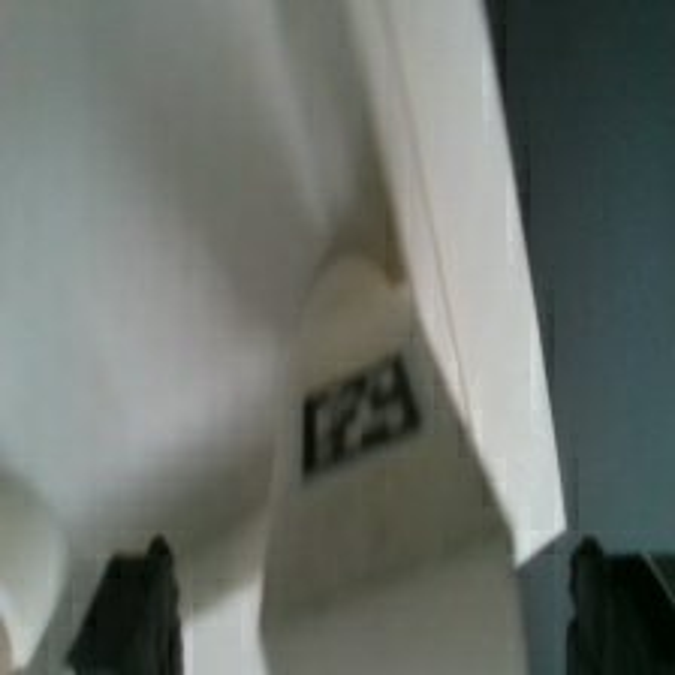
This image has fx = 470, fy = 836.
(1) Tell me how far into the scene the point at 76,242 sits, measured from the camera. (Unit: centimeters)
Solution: 14.0 cm
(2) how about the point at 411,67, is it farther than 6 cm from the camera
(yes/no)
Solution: yes
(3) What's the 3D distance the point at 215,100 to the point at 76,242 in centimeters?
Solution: 4.7 cm
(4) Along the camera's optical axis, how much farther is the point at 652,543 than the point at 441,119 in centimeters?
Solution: 6.0 cm
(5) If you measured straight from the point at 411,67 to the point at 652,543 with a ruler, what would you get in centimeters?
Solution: 14.1 cm
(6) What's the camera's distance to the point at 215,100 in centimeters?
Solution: 13.6 cm
